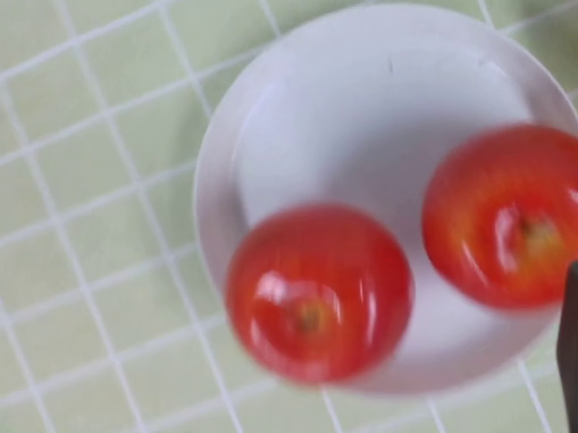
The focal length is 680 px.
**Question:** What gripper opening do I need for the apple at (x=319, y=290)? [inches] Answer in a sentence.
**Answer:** The span of the apple at (x=319, y=290) from edge to edge is 3.0 in.

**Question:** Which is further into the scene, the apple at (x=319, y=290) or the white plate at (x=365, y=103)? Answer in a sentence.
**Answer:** Of the apple at (x=319, y=290) and the white plate at (x=365, y=103), the one with the larger depth is the white plate.

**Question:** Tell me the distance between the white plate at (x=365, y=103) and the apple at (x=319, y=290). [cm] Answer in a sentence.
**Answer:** In the real scene, the white plate at (x=365, y=103) and the apple at (x=319, y=290) are separated by 10.7 cm, point to point.

